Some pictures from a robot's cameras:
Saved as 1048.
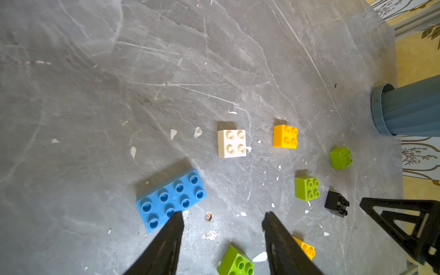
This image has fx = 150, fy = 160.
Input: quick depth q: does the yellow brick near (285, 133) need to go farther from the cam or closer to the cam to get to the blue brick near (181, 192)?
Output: Closer
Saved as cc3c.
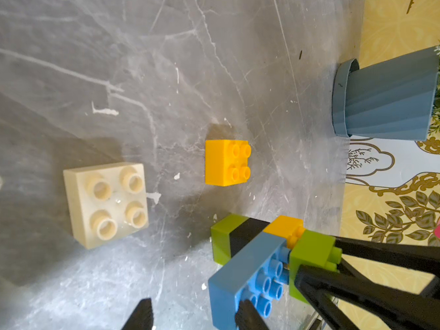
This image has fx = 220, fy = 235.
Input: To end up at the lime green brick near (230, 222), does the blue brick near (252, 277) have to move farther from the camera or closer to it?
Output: Farther
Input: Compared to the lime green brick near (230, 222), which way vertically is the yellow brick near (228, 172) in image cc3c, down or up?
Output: Up
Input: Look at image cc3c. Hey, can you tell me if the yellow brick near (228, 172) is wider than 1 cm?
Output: Yes
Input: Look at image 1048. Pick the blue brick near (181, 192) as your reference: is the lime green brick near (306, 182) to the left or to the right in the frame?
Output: Right
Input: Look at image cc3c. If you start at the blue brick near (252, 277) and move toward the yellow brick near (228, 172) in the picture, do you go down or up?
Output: Up
